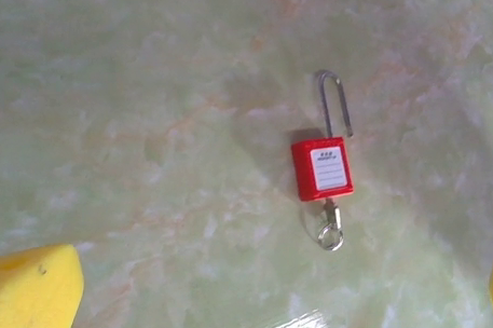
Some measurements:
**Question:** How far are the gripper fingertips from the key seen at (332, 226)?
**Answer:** It measures 10 inches.

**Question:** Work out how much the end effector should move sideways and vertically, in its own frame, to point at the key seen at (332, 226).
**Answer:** It's 1 inch right and 7 inches down.

